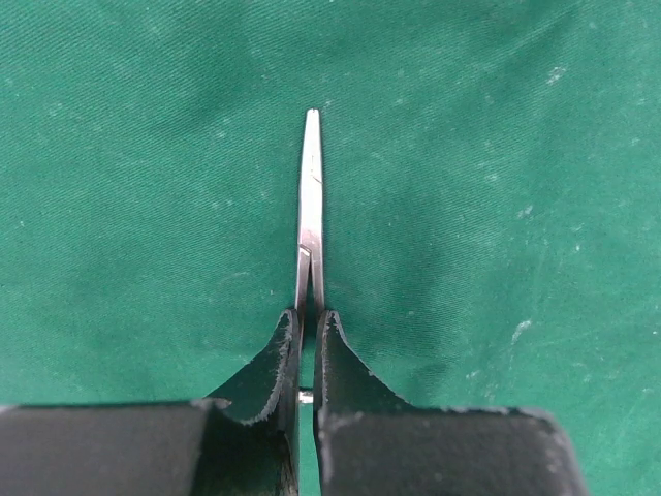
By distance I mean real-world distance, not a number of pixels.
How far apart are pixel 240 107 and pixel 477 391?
135 mm

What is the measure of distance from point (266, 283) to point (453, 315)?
67mm

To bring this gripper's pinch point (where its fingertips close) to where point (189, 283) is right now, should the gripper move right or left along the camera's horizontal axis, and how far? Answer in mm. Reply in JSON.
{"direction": "left", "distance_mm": 42}

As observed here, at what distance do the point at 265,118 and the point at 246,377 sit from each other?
0.227ft

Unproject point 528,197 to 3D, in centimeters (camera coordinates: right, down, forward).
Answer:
(5.9, -1.6, 12.3)

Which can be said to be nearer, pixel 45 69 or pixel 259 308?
pixel 45 69

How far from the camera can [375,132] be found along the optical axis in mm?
114

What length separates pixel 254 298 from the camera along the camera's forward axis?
0.458 ft

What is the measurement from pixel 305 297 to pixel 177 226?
0.155 ft

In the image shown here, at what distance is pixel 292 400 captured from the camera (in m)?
0.074

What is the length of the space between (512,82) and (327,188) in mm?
59

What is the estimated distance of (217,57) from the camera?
0.345 feet

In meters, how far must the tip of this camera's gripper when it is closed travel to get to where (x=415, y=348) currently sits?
0.039

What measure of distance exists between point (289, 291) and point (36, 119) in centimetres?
9.0

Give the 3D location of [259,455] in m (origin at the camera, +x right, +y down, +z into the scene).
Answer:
(-0.009, 0.025, 0.049)

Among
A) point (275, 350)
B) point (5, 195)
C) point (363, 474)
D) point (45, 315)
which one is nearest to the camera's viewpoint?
point (363, 474)

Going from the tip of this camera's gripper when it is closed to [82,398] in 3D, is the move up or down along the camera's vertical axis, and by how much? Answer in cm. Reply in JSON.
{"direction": "down", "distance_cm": 3.5}

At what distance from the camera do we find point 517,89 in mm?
109

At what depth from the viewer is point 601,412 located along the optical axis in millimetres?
166

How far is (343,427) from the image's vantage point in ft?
0.106

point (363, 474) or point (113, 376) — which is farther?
point (113, 376)

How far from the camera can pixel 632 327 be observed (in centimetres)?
14.6

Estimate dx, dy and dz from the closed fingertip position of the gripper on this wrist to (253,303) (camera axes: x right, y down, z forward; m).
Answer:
(-0.021, -0.006, -0.008)

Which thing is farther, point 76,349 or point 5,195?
point 76,349

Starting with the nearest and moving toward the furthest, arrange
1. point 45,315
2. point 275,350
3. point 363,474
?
point 363,474
point 275,350
point 45,315

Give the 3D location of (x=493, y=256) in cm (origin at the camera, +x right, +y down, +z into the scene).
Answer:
(5.1, 0.2, 13.2)

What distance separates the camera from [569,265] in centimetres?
13.4
